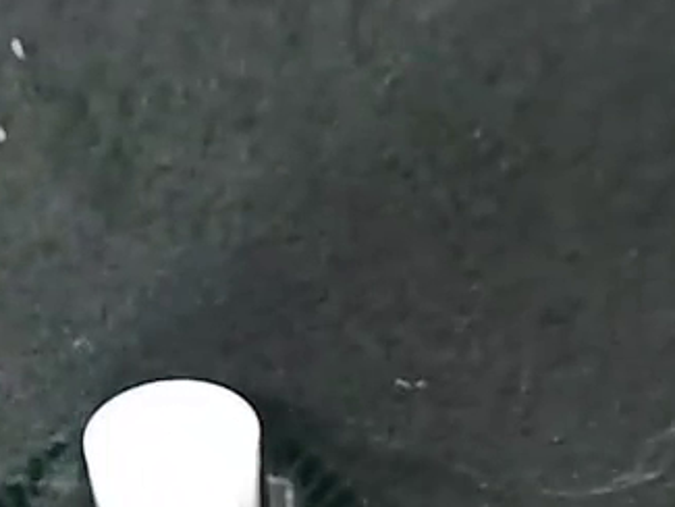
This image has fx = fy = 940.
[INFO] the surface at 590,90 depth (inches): 4.1
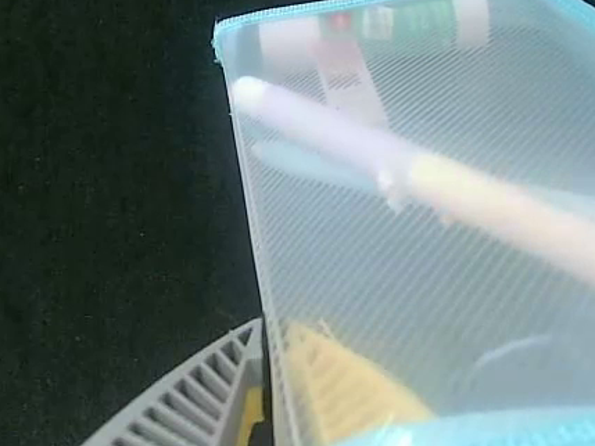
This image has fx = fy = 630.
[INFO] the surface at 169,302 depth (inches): 9.0
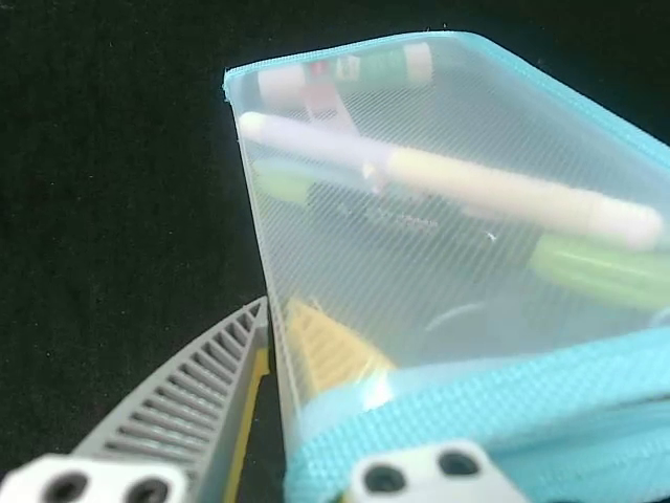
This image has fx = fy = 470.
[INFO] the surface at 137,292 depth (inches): 8.9
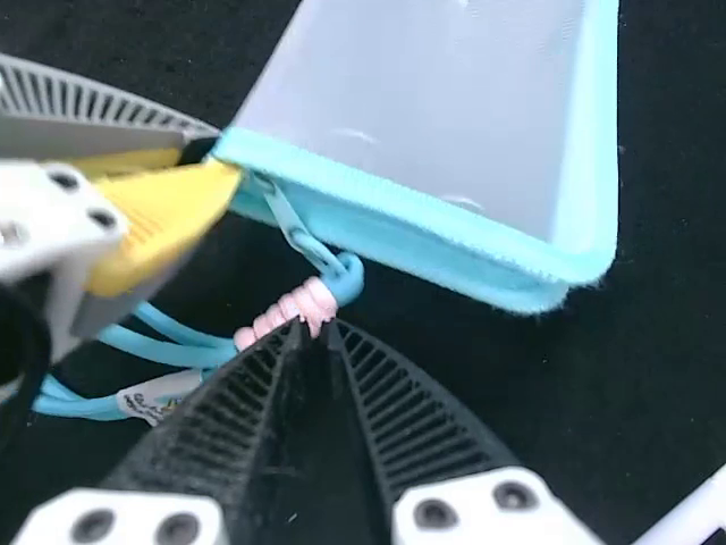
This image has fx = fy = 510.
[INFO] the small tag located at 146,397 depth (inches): 6.9
